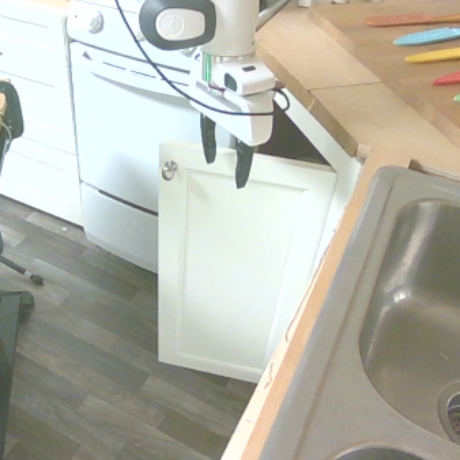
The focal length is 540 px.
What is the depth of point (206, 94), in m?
0.891
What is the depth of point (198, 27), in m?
0.750
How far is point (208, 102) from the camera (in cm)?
89.0
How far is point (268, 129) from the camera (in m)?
0.803
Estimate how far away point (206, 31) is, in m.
0.755
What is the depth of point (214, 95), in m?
0.872
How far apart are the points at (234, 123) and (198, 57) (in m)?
0.157
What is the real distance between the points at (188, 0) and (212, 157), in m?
0.307
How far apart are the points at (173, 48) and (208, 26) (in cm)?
6.0
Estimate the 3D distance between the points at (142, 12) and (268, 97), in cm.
21.9
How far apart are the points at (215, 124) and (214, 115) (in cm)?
4.8
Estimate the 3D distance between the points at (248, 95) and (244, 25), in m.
0.100
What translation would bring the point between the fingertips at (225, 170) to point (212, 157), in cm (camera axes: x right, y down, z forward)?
-2.0, -2.5, 2.5
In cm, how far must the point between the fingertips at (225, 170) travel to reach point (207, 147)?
5.3
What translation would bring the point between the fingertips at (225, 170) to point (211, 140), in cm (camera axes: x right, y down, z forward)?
-2.3, -5.3, 0.6
